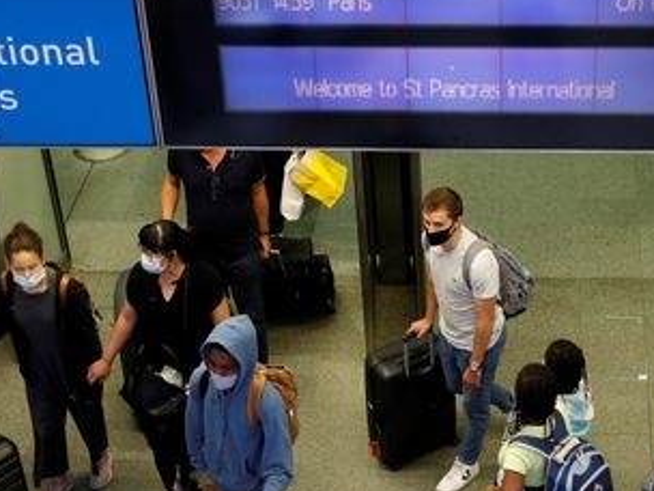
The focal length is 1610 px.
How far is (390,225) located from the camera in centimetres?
838

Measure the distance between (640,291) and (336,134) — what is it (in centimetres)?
448

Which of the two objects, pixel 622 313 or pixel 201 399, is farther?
pixel 622 313

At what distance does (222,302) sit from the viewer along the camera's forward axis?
7285mm

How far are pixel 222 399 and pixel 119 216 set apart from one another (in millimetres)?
4141

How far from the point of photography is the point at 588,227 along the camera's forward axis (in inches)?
393

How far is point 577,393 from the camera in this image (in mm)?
6550

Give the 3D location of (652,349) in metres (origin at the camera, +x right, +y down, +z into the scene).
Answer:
(1.80, 0.58, 8.78)

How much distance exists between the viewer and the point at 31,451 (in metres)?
8.40

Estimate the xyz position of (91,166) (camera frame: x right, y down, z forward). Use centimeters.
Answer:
(-159, -53, 1099)

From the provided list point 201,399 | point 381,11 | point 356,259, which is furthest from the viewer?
point 356,259

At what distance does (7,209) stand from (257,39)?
4.60 meters

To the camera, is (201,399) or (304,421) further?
(304,421)

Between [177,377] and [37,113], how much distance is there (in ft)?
7.72

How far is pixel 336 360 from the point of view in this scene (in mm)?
8923

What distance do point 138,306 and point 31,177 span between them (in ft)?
8.41

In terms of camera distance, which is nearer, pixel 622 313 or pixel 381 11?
pixel 381 11

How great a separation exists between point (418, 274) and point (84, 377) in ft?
6.20

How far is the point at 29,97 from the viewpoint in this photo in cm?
534

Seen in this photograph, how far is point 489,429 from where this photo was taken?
8342 mm

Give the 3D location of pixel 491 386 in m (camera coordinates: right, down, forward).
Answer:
(0.79, 0.68, 7.69)

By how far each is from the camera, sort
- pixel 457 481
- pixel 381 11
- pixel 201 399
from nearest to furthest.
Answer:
pixel 381 11 → pixel 201 399 → pixel 457 481

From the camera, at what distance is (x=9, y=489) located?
25.3ft
